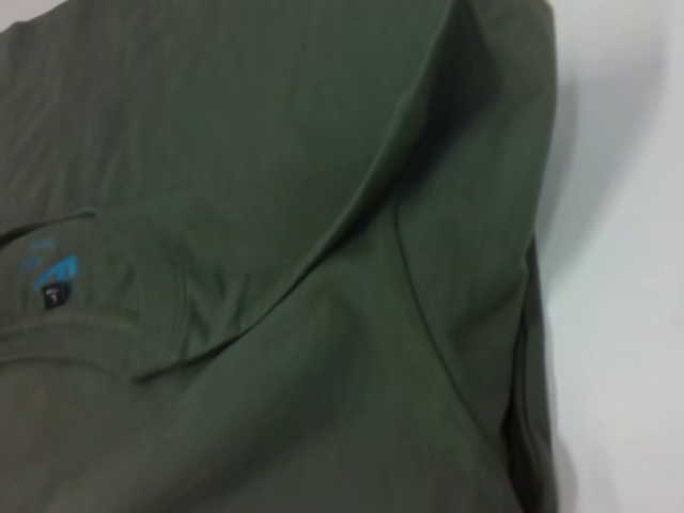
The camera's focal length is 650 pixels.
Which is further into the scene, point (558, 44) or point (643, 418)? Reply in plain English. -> Depth comparison of point (558, 44) and point (643, 418): the farther is point (558, 44).
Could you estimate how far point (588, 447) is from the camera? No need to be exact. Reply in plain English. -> The distance from the camera to point (588, 447) comes out to 0.22 metres.
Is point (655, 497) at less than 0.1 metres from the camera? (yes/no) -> No
